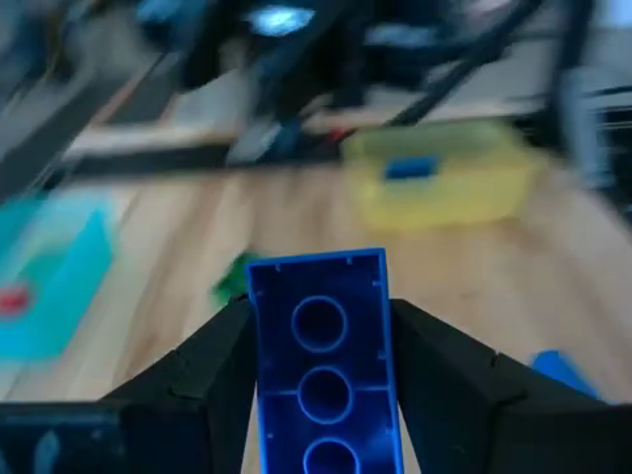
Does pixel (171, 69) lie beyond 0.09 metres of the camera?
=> Yes.
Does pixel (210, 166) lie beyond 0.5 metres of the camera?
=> Yes.
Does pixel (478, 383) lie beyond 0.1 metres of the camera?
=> No.
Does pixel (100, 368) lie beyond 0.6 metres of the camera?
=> No.
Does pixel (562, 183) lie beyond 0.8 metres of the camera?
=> No.
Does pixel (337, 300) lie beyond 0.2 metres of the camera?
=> No.
